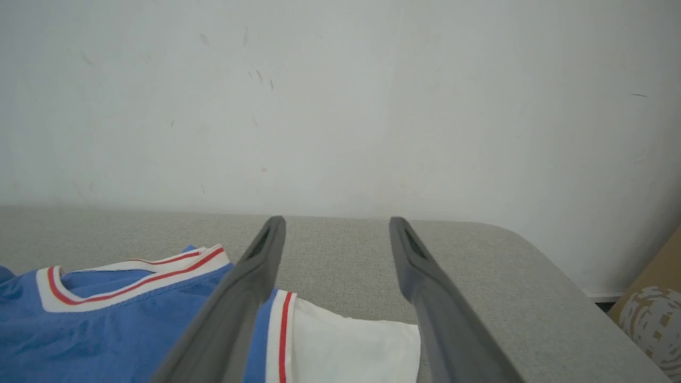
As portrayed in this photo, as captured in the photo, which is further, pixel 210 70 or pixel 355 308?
pixel 210 70

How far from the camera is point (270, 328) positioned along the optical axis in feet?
0.70

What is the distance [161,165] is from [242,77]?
0.24 meters

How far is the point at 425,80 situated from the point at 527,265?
1.034ft

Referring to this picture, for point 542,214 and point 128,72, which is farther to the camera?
point 542,214

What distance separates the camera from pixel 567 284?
1.091 ft

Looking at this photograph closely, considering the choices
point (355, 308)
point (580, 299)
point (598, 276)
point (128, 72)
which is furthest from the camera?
point (598, 276)

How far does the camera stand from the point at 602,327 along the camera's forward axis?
0.888ft

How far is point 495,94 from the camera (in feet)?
1.43

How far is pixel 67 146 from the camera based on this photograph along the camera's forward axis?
47.5cm

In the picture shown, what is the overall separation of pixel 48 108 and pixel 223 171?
31.9cm

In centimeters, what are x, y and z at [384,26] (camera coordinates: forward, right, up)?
(38.7, 6.9, 24.6)

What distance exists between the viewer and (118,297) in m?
0.20

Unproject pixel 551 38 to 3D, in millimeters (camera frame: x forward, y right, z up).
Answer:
(392, 332, 238)

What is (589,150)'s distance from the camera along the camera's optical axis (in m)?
0.48

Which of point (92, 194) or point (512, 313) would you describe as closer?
point (512, 313)

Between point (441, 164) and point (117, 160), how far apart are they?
0.62 m

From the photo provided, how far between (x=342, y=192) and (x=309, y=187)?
2.58 inches

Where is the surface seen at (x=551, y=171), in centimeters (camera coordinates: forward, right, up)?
(50.6, 41.9, 3.9)

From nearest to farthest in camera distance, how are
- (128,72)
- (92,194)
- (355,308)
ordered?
(355,308) < (128,72) < (92,194)

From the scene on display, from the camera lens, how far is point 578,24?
38.2cm

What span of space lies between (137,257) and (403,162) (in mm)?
430

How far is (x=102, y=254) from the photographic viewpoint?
0.31 metres
